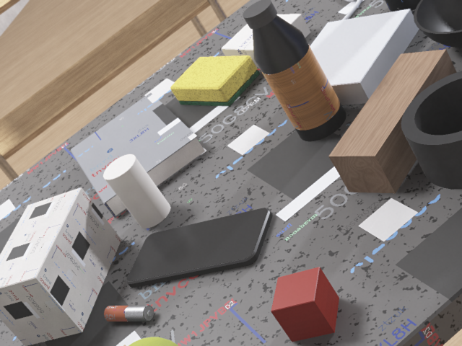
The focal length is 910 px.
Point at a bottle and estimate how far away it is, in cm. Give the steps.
Pixel: (294, 73)
Endpoints: (254, 4), (329, 134)
Span in the image = sqrt((329 - 254)**2 + (134 - 4)**2) = 150 px
Physical span ~ 14.8 cm
Depth = focal length * physical span / span in the image = 910 * 14.8 / 150 = 89.8 cm
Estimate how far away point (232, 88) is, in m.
1.056
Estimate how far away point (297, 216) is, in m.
0.819
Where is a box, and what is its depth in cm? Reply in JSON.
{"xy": [362, 52], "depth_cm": 93.7}
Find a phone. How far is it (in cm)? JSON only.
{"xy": [201, 248], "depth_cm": 84.2}
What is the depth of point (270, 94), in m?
1.029
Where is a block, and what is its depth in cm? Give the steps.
Pixel: (378, 125)
Endpoints: (349, 192), (447, 52)
Span in the image = sqrt((447 - 349)**2 + (192 - 52)**2) = 171 px
Physical span ~ 15.8 cm
Depth = focal length * physical span / span in the image = 910 * 15.8 / 171 = 84.1 cm
